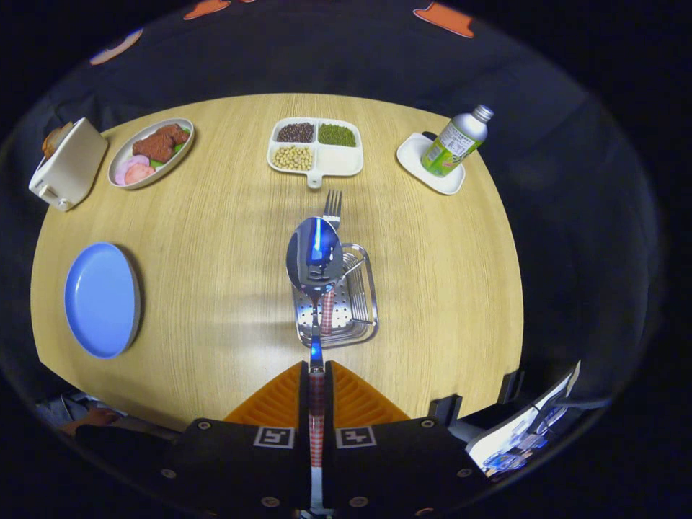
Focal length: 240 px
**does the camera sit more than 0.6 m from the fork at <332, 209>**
No.

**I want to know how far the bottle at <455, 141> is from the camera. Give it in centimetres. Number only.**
29.4

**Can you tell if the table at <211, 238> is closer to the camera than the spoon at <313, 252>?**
No.

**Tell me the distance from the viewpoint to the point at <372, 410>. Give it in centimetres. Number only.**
8.2

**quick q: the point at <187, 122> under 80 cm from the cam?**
Yes.

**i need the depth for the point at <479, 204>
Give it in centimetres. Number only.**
39.4

